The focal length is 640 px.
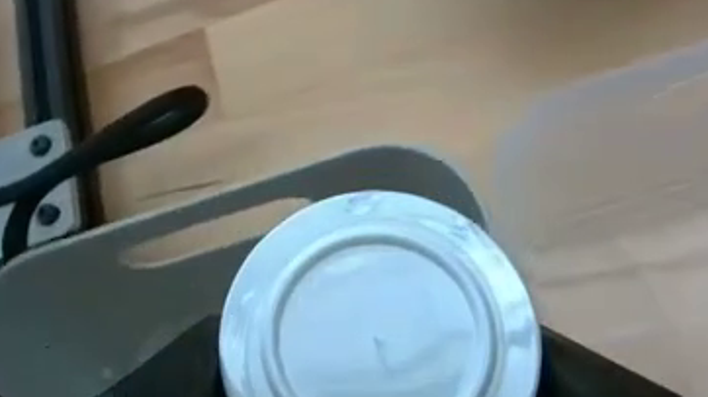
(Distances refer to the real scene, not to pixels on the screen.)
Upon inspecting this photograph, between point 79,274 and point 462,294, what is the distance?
0.135 meters

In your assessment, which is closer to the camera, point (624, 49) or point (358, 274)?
point (358, 274)

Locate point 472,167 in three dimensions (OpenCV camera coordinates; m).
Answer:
(0.042, -0.011, 0.237)

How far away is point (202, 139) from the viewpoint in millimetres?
258

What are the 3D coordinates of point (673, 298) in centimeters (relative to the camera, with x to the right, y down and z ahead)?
(10.3, 3.3, 21.3)

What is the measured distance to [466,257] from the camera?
9.2cm

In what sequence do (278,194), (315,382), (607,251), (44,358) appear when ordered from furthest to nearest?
1. (607,251)
2. (44,358)
3. (278,194)
4. (315,382)

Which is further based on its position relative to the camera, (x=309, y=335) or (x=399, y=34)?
(x=399, y=34)

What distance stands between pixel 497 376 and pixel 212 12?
0.231 metres

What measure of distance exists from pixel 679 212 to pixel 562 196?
37 millimetres

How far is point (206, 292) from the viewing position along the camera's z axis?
0.206 meters

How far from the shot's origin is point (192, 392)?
75 millimetres

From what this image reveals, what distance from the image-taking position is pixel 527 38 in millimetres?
249

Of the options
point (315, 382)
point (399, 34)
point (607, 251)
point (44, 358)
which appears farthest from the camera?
point (399, 34)

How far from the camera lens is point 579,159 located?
23.2 centimetres

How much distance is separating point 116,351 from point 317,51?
14.1 centimetres

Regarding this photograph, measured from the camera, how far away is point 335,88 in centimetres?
25.6

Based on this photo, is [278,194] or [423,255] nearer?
[423,255]

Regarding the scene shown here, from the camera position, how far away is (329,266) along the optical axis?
0.301 feet

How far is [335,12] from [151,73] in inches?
3.28

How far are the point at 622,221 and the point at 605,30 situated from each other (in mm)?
73

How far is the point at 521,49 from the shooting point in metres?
0.248

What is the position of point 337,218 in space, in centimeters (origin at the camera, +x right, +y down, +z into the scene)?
(-0.3, 0.3, 9.4)
